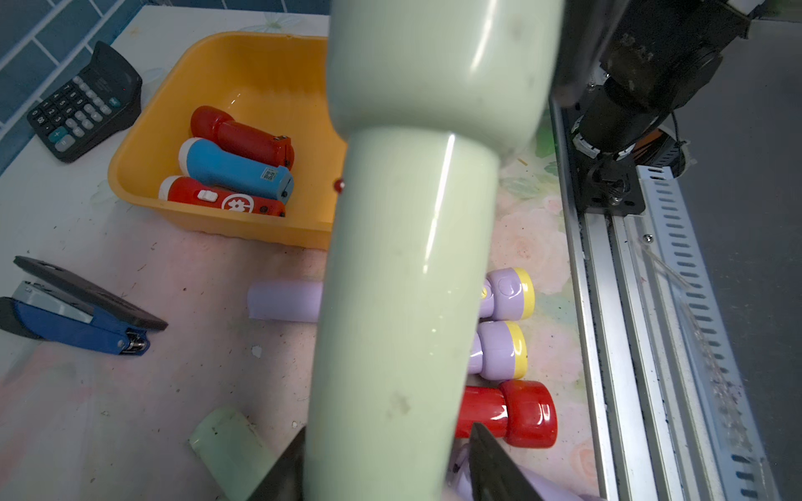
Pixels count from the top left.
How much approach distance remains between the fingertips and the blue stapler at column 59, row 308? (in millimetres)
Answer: 138
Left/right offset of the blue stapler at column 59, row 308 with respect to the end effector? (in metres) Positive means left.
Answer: +0.285
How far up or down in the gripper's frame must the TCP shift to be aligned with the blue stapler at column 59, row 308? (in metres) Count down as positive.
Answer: +0.049
